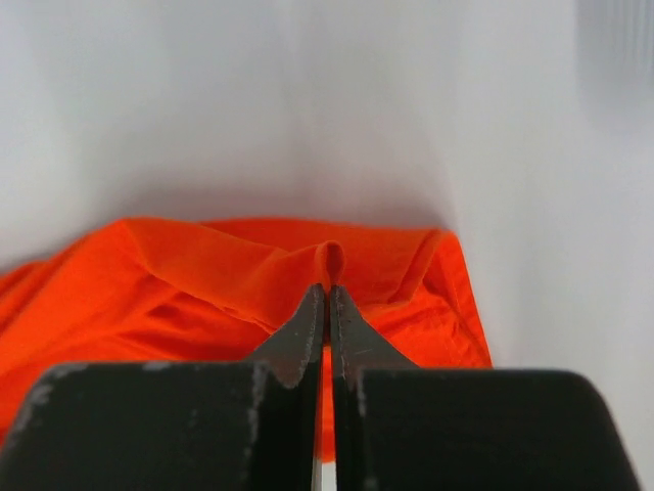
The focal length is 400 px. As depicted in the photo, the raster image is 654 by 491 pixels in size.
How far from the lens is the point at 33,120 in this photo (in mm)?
226

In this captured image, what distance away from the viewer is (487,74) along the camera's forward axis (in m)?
0.214

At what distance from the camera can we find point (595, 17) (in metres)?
0.204

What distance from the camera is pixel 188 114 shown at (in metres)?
0.223

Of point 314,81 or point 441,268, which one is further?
point 441,268

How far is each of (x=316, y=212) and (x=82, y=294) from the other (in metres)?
0.152

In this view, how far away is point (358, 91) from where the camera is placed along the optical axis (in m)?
0.218

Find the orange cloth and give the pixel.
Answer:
(185, 297)

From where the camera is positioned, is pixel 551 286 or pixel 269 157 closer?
pixel 269 157

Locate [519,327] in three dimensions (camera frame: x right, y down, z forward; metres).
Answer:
(0.125, 0.053, 0.264)

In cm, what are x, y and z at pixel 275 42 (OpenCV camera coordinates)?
(-3.0, -10.9, 21.0)

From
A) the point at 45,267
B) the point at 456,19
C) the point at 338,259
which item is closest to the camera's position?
the point at 338,259

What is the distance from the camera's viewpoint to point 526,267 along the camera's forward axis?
0.251 meters

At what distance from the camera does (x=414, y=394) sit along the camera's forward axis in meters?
0.033

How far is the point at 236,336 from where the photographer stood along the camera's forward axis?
270 millimetres

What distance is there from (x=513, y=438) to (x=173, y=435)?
26mm

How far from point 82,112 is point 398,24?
181mm

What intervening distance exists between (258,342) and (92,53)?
7.65 inches
